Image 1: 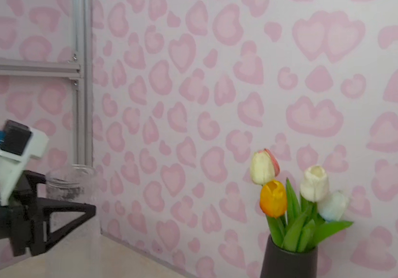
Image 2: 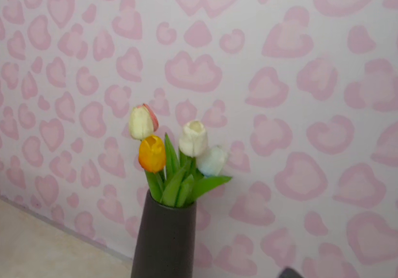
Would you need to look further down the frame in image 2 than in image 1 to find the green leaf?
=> no
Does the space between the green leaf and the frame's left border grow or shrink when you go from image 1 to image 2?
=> shrink
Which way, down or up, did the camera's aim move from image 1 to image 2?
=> down
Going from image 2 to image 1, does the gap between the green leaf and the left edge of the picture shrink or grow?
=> grow
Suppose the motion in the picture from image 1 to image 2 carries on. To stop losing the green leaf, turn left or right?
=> left
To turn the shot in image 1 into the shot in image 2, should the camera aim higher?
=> no
